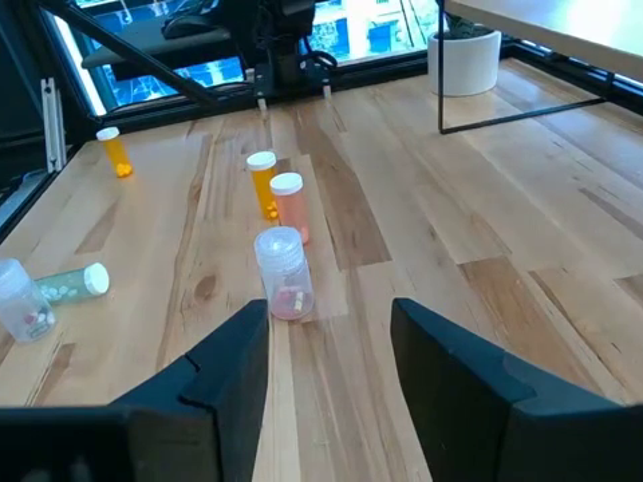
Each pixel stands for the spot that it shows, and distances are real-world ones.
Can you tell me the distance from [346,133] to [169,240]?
0.274 metres

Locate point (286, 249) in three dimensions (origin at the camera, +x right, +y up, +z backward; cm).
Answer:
(-2.3, -0.6, -27.2)

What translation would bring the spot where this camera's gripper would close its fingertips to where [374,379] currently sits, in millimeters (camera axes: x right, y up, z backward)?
(27, -64, -151)

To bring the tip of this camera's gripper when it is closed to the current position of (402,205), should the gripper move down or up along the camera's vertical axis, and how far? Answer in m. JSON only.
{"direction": "up", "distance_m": 0.052}

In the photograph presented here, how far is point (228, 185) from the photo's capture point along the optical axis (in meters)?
0.495

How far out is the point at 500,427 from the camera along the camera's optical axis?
2.42 inches

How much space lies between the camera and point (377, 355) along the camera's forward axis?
0.901 feet

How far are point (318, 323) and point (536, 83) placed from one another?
50.8cm

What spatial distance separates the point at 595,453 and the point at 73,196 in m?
0.605

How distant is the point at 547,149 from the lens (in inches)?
18.03

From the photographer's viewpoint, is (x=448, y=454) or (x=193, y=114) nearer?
(x=448, y=454)

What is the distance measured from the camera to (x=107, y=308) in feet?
1.130

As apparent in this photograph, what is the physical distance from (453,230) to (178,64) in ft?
2.894

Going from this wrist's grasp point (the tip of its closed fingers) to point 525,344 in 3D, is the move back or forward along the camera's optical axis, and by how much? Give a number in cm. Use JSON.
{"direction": "forward", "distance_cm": 15.7}

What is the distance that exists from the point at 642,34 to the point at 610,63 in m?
0.031

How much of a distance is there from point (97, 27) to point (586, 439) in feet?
2.453

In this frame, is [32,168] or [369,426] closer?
[369,426]

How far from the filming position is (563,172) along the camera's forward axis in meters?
0.418

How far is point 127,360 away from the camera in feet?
0.971

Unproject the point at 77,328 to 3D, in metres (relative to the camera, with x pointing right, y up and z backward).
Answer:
(-0.194, -0.070, -0.330)

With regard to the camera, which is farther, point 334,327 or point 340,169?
point 340,169

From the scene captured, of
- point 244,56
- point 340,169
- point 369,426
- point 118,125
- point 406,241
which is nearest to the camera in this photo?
point 369,426

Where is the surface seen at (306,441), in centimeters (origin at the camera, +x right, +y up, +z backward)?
(-0.9, -10.9, -23.4)

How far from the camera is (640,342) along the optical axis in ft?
0.849

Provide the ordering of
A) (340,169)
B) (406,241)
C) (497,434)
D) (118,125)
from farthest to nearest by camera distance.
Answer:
(118,125) > (340,169) > (406,241) > (497,434)

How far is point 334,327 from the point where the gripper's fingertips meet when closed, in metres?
0.192

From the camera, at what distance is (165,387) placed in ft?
0.201
